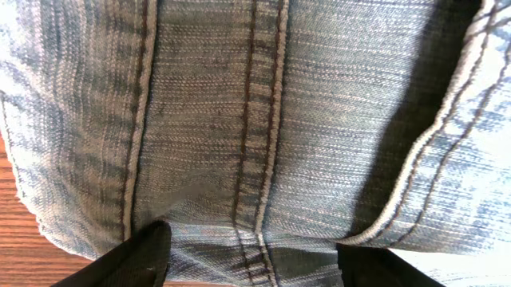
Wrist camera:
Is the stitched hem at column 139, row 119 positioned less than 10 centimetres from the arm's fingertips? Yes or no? yes
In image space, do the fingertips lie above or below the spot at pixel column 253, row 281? above
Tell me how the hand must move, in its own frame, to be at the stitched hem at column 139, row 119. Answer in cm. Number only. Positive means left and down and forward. [3.7, -4.3, 0.8]
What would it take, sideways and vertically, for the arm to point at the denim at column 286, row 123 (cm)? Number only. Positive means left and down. [-1.0, -4.3]
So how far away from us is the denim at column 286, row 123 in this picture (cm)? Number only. 7.9
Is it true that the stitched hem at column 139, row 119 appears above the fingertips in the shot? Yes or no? yes
